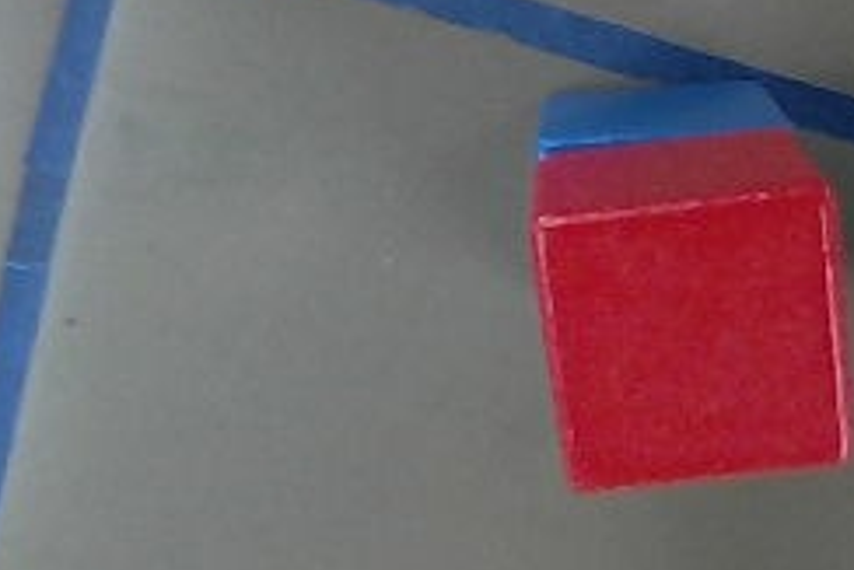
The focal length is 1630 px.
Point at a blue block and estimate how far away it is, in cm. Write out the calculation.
Position in the image: (684, 110)
Edges: (541, 125), (770, 98)
Apparent size = √((770 − 541)² + (125 − 98)²) = 231 px
Physical size ≈ 4.6 cm
Depth = focal length × physical size ÷ apparent size = 1630 × 4.6 ÷ 231 = 32.5 cm
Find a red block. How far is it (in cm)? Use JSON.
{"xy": [684, 253], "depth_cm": 25.9}
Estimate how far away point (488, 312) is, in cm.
36.2
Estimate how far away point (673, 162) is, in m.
0.28
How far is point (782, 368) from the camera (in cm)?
26.3
